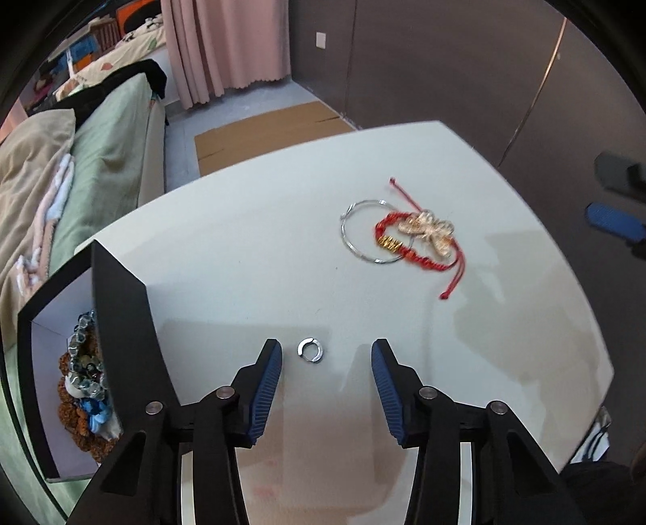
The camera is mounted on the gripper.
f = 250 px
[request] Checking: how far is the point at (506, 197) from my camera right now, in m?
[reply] ~0.189 m
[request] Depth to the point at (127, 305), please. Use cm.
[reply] ~10.6 cm
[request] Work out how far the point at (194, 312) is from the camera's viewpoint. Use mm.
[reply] ~138 mm
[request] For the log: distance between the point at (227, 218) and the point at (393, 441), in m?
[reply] ~0.180 m
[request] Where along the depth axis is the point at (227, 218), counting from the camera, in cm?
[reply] ~16.8 cm
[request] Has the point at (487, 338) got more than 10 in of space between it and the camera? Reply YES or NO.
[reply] NO
